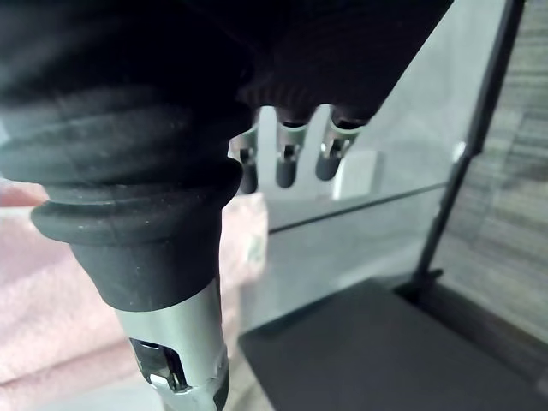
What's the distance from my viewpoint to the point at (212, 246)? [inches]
Somewhere near 2.6 in.

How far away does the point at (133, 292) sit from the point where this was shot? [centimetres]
I'd say 5.9 cm.

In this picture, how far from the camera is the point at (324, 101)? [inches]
Its depth is about 3.4 in.

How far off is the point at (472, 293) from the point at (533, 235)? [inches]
Best guess: 8.2 in.

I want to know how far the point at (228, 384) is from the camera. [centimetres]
9.0 cm or so.

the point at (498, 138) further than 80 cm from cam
No.

